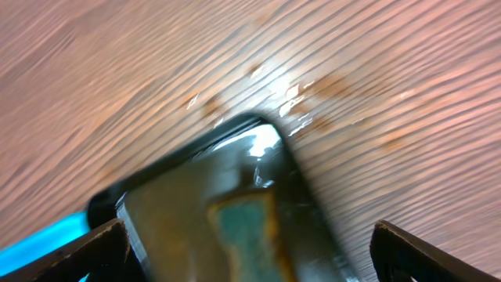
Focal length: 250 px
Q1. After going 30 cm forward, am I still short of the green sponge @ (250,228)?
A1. no

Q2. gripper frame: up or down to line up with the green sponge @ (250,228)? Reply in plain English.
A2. You'd move down.

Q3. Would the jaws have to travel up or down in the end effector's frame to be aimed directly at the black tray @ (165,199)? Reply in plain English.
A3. Shift down.

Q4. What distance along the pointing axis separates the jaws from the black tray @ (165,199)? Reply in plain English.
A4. About 12.5 cm.

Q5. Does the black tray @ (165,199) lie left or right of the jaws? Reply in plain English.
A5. Left, judging by the image.

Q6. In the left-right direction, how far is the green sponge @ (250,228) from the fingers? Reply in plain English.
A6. 0.2 cm right, more or less.

